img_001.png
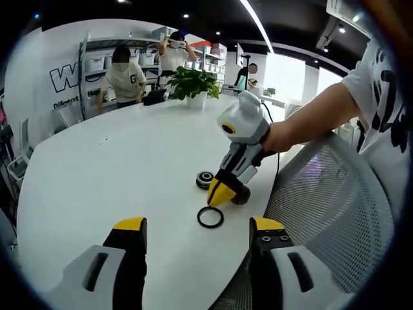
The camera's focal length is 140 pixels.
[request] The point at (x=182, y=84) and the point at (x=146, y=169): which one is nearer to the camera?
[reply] The point at (x=146, y=169)
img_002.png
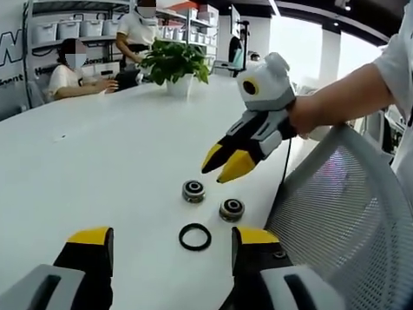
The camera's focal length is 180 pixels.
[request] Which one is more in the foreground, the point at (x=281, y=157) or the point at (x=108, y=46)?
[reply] The point at (x=281, y=157)
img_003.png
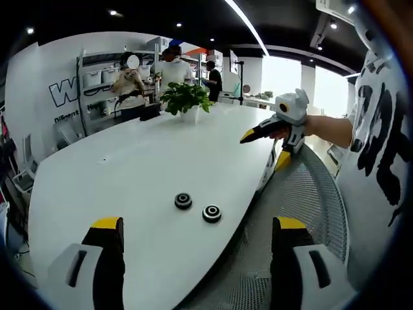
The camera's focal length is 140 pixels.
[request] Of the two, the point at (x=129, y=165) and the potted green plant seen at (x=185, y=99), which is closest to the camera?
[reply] The point at (x=129, y=165)
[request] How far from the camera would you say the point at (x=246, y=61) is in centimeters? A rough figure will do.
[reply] 416 centimeters
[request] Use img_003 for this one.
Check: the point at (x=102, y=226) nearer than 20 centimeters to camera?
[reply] Yes
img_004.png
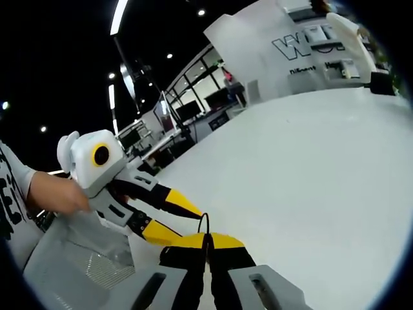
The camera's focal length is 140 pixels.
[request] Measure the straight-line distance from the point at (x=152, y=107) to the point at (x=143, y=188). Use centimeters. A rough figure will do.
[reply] 519 centimeters
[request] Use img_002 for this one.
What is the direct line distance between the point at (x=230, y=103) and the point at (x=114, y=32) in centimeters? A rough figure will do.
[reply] 207 centimeters
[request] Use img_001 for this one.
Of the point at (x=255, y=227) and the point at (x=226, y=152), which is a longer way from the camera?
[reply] The point at (x=226, y=152)
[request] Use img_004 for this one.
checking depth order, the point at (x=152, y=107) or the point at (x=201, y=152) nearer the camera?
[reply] The point at (x=201, y=152)
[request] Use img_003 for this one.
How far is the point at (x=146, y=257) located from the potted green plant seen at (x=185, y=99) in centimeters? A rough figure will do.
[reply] 88 centimeters
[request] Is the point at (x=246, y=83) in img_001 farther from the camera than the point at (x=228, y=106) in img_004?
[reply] No
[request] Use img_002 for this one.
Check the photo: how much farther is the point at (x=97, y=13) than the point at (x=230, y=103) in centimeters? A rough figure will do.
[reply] 90 centimeters
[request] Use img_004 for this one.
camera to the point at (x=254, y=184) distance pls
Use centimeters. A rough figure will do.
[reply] 24 centimeters
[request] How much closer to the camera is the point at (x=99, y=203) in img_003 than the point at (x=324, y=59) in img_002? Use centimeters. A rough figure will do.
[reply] 339 centimeters
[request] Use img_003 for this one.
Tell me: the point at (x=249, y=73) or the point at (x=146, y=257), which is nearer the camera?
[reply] The point at (x=146, y=257)
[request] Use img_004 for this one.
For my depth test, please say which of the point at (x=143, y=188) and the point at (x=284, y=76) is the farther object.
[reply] The point at (x=284, y=76)
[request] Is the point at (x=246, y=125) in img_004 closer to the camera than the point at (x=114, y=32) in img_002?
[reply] Yes
